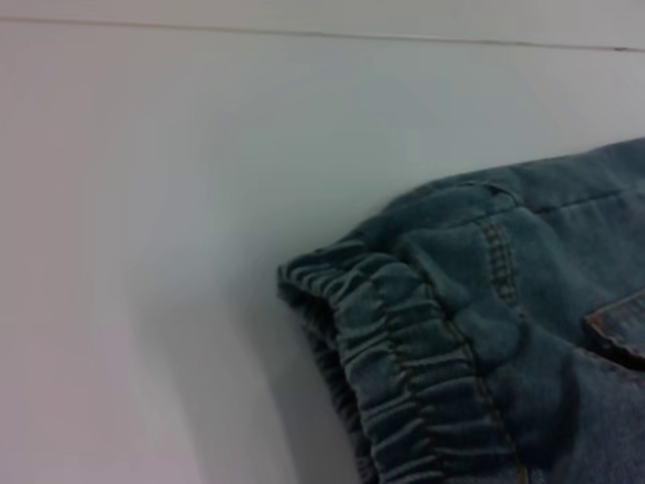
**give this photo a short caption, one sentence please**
a blue denim garment with a gathered elastic edge lies on a plain white surface.

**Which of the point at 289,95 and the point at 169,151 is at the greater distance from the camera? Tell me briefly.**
My answer is the point at 289,95.

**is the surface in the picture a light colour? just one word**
yes

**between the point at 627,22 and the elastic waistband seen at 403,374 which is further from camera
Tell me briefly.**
The point at 627,22 is the farther one.

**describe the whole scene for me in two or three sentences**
a piece of blue denim clothing with a gathered, stretchy band comes in from the right side and rests on a smooth white surface. there's visible stitching and part of what looks like a pocket flap near the right edge. the rest of the surface is mostly empty, with soft shadows and a thin line running across near the top.

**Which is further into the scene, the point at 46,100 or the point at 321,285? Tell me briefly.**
That would be the point at 46,100.

